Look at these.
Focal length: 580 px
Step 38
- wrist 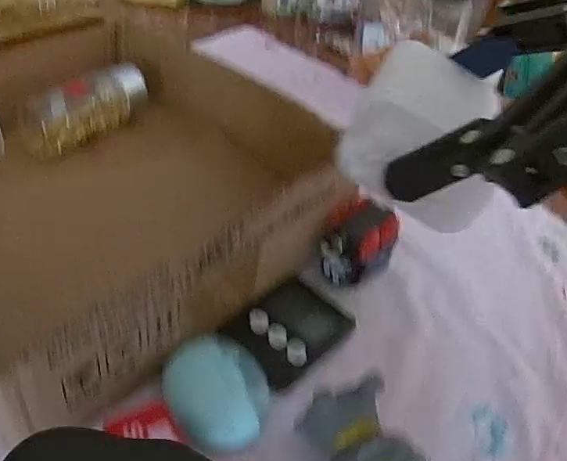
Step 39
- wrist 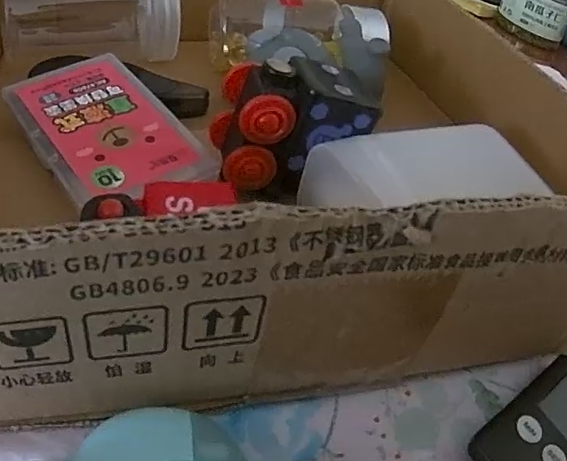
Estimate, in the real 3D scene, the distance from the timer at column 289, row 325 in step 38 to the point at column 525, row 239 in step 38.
~0.232 m
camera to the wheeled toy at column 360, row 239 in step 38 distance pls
It's about 0.333 m away.
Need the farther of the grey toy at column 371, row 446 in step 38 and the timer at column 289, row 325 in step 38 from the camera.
The timer is more distant.
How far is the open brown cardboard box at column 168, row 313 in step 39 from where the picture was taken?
0.133 m, roughly.
